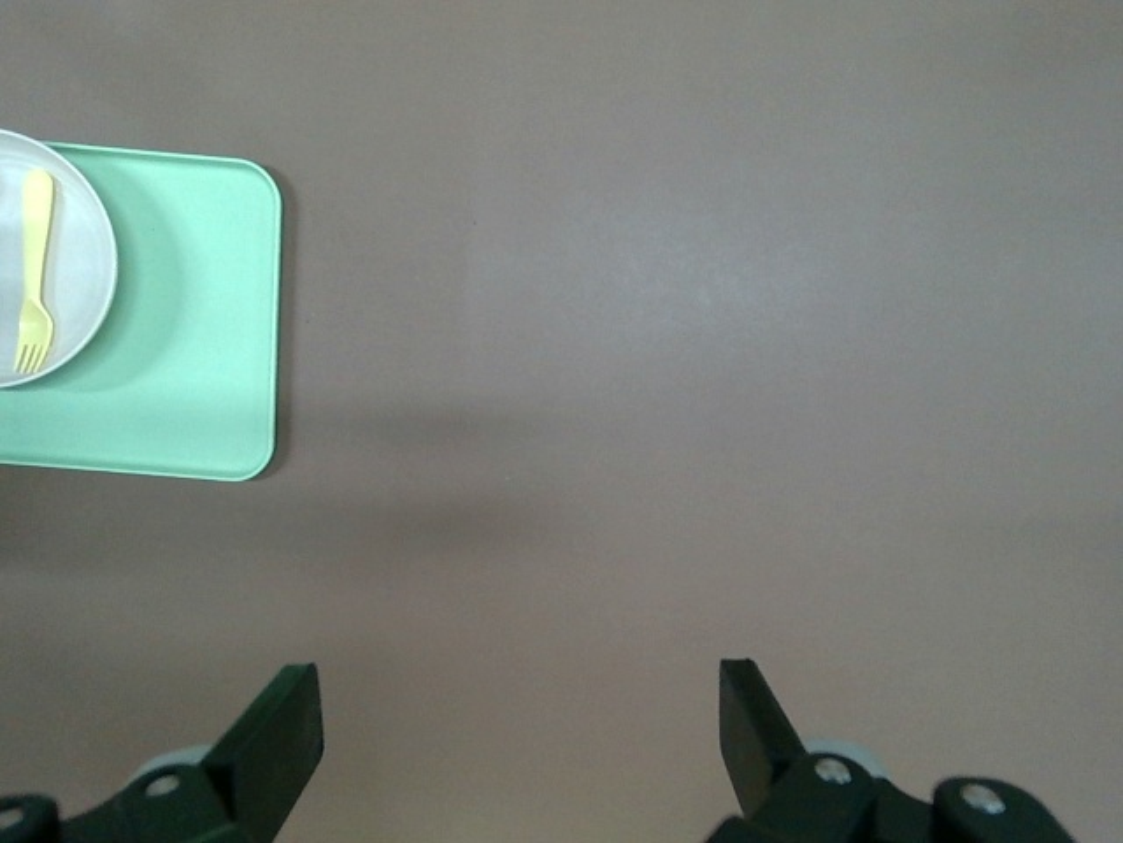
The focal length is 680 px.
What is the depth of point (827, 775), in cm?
10.2
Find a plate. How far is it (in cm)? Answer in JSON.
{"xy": [79, 276], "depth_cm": 55.8}
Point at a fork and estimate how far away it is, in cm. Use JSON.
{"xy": [37, 325], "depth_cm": 55.9}
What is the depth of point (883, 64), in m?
0.546
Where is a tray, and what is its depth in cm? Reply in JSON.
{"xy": [169, 394], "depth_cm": 57.3}
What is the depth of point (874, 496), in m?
0.592
